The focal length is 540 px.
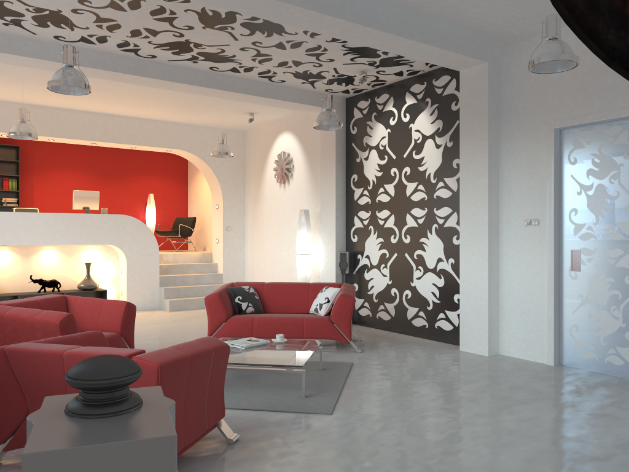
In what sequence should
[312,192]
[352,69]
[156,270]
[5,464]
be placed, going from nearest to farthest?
[5,464], [352,69], [312,192], [156,270]

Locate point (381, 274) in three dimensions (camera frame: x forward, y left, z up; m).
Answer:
(7.85, -0.96, -0.55)

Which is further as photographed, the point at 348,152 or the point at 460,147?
the point at 348,152

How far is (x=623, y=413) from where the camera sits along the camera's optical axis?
4.14 m

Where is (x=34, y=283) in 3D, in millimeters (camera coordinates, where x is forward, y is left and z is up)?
(9167, 4709, -791)

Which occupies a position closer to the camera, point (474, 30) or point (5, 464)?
point (5, 464)

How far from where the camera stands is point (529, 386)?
4.91 meters

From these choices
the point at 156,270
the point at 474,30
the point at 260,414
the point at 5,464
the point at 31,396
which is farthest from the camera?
the point at 156,270

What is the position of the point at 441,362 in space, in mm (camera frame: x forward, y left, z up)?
(5809, -1359, -1353)

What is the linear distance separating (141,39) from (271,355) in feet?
12.2

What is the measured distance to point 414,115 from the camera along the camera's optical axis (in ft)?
24.0

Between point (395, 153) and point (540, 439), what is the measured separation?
15.5 ft

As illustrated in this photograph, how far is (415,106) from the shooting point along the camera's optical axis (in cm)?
730

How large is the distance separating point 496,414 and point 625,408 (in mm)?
1075

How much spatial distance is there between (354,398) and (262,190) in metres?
6.62

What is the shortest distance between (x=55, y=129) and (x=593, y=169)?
319 inches

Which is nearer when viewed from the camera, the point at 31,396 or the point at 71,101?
the point at 31,396

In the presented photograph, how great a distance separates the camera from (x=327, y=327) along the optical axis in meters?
6.31

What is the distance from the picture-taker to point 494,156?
6189 mm

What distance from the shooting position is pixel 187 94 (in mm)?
8261

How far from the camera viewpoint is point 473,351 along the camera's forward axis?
6287 millimetres

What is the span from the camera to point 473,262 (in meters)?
6.28

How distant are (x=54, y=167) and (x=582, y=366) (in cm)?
1088
